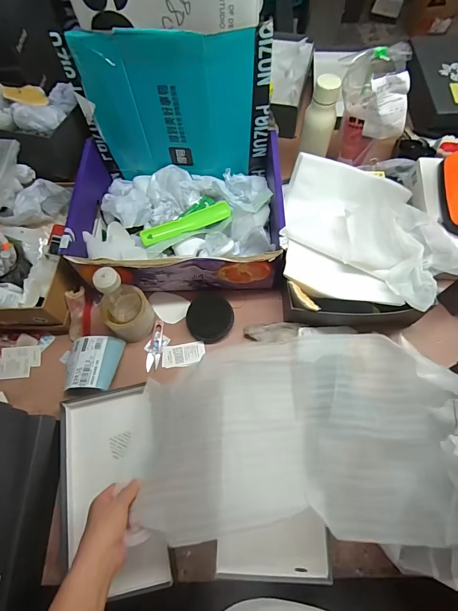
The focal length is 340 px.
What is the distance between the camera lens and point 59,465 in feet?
1.870

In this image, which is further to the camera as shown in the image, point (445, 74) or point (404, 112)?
point (445, 74)

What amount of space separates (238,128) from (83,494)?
72.5 centimetres

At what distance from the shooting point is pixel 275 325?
0.661 meters

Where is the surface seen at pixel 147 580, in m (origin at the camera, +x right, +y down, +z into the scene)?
(-0.118, 0.399, 0.495)

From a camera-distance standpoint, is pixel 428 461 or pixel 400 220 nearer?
pixel 428 461

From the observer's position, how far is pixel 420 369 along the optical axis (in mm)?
435

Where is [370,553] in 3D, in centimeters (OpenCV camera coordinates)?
(21.6, 38.0, 52.3)

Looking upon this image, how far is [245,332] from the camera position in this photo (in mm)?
674

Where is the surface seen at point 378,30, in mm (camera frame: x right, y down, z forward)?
(918, -1683, 2092)

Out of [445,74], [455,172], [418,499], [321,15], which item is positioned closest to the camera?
[418,499]

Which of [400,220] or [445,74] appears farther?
[445,74]

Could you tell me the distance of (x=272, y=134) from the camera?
689 millimetres

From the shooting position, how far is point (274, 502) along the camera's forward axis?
0.464m

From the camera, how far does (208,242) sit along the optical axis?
67.3 centimetres

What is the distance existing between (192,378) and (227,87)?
502 millimetres

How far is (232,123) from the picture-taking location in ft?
2.182

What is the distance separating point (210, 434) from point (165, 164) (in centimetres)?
57.9

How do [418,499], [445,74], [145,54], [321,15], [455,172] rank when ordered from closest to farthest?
[418,499]
[145,54]
[455,172]
[445,74]
[321,15]

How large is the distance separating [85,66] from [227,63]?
9.74 inches

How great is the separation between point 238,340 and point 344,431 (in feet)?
0.894

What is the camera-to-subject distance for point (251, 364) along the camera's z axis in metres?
0.525

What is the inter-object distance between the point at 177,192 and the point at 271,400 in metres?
0.483
